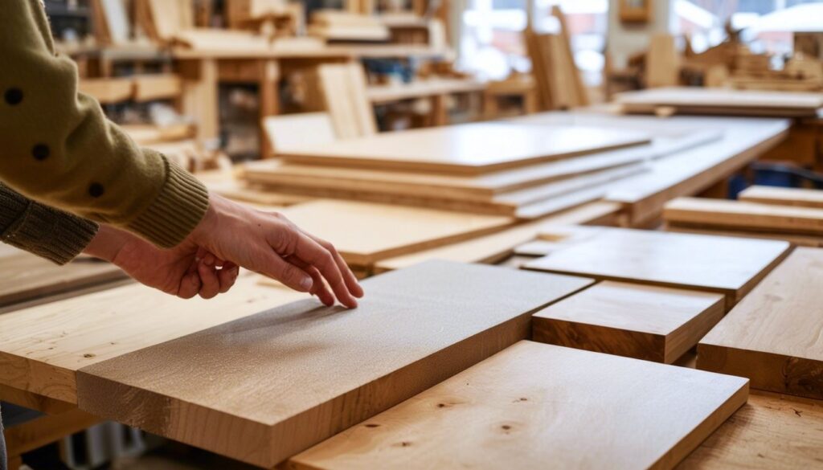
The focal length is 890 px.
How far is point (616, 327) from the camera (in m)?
1.448
